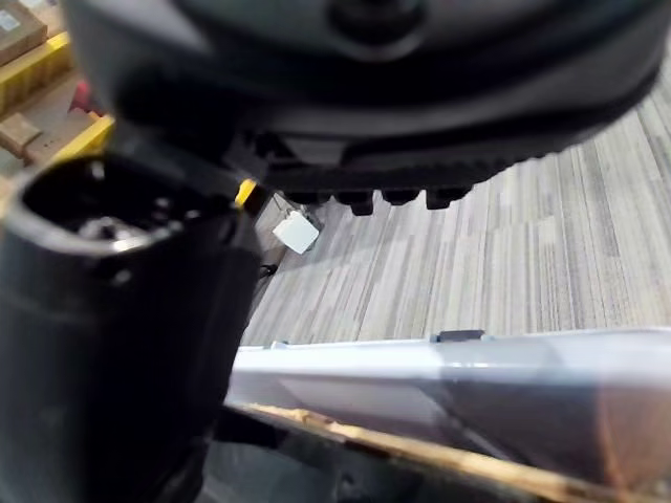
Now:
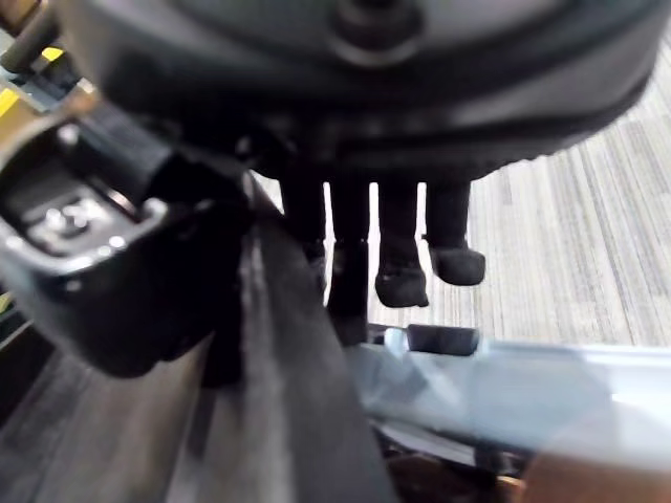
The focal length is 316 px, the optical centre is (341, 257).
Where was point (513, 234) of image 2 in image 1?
[638, 302]
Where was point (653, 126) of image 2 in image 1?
out of view
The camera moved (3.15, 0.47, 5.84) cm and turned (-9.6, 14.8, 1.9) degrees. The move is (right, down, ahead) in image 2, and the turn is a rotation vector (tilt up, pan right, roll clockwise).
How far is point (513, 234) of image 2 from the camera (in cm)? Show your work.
Match in image 1: (638, 302)
Lens distortion: small
With the camera's turn undone = (638, 302) rotated by (9.6, -14.8, -1.9) degrees = (511, 238)
Disparity in y = 238 - 234 = 4 px, too small to triangulate
Estimated depth: about 59.9 cm
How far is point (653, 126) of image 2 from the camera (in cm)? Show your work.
Match in image 1: out of view, so can't triangulate
Estimated depth: about 55.7 cm
